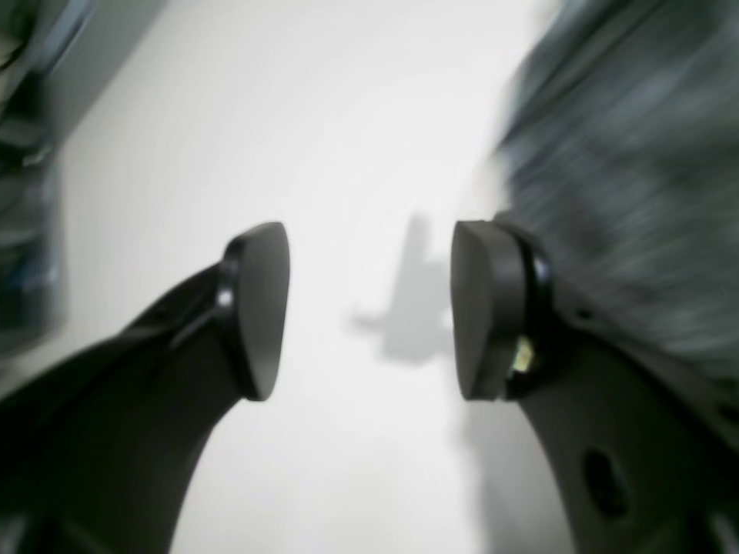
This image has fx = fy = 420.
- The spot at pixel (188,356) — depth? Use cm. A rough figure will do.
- Somewhere near 8 cm.
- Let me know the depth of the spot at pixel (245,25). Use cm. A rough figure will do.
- Depth: 33 cm.
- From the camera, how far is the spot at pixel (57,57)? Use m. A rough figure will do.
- Its depth is about 0.59 m.
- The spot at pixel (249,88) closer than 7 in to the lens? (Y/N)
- N
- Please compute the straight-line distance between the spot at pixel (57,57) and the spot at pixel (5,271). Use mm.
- About 330 mm apart.
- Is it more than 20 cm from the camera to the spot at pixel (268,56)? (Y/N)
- Y
